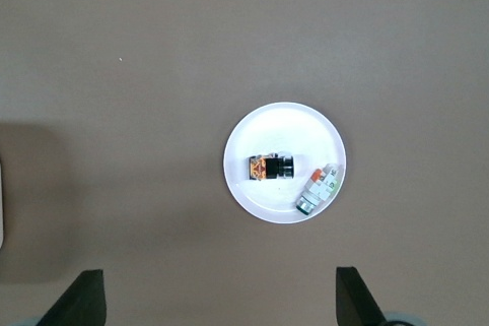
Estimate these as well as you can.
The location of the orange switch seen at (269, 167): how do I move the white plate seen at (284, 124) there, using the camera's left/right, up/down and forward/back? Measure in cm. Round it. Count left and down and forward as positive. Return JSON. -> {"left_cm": 2, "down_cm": 6, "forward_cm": -2}
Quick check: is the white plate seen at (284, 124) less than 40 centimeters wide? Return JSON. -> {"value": true}
